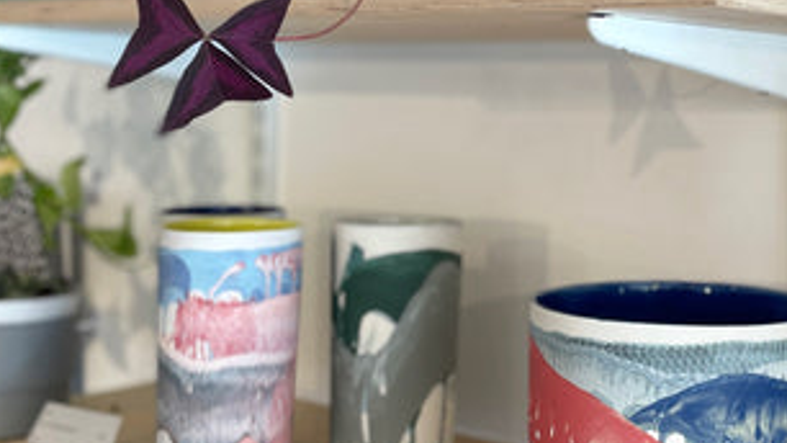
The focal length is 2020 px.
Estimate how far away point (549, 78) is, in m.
1.21
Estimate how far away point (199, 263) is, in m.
1.07
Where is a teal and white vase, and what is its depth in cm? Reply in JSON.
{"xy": [394, 351], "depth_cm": 111.0}
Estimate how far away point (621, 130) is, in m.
1.18
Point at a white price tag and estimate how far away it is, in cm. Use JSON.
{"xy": [75, 431], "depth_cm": 115.6}
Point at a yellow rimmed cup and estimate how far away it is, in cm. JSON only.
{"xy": [227, 359], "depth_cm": 107.7}
